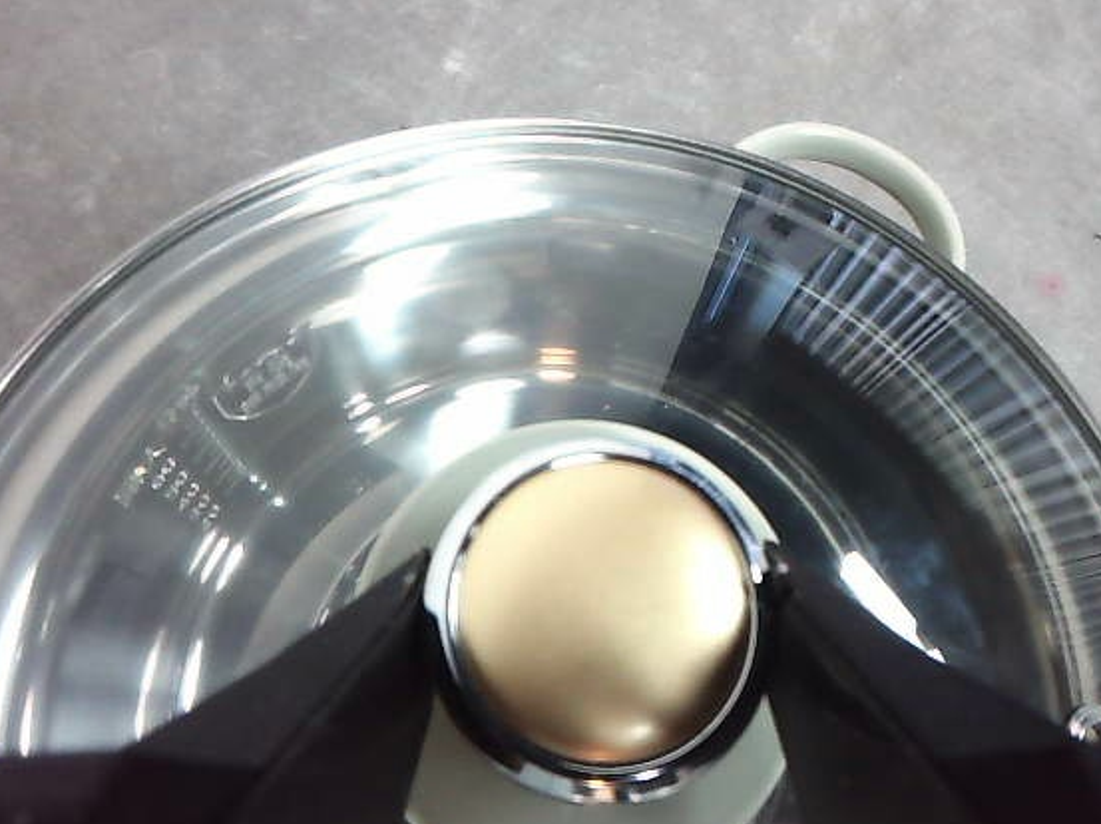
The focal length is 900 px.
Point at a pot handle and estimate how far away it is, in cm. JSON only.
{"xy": [833, 144], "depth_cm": 24.7}
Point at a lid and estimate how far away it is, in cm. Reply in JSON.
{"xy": [192, 472], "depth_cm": 20.5}
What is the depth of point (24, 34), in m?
0.38
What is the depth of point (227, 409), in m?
0.21
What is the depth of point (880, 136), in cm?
40.4
